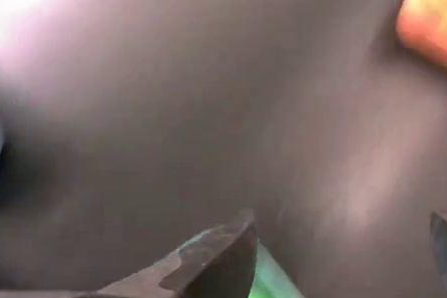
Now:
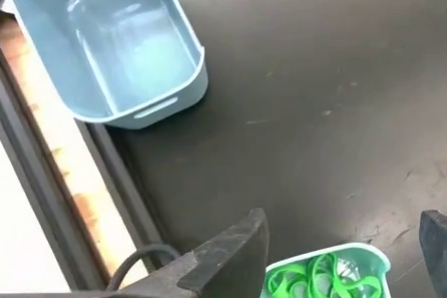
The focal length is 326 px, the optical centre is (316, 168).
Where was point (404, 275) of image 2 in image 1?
[302, 243]
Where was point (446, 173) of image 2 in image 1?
[305, 120]
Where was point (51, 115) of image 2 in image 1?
out of view
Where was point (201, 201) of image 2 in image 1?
[54, 263]
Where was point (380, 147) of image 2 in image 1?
[225, 124]
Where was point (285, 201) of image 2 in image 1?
[145, 223]
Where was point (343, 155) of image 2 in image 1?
[188, 148]
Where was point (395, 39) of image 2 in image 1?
[197, 3]
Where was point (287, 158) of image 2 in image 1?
[129, 177]
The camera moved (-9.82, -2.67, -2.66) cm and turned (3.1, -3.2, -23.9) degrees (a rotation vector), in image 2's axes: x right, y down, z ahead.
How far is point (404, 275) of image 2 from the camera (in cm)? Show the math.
Match in image 1: (302, 243)
Lens distortion: small
Corrected for the turn = (302, 243) rotated by (-3.1, 3.2, 23.9) degrees = (287, 252)
Shift in x = 287 - 404 = -117 px
Pixels from centre = 287 - 316 = -29 px
Depth = (focal length * move right - pixels from centre * move ahead) / shift = (326 * (-9.82) - (-29) * (-2.66)) / (-117) = (-3201.32 - 77.14) / (-117) = -3278.46 / (-117) = 28.0 cm
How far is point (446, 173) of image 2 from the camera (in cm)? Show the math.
Match in image 1: (305, 120)
Lens distortion: small
Corrected for the turn = (305, 120) rotated by (-3.1, 3.2, 23.9) degrees = (339, 141)
Shift in x = 339 - 446 = -107 px
Pixels from centre = 339 - 316 = 23 px
Depth = (focal length * move right - pixels from centre * move ahead) / shift = (326 * (-9.82) - 23 * (-2.66)) / (-107) = (-3201.32 - (-61.18)) / (-107) = -3140.14 / (-107) = 29.3 cm
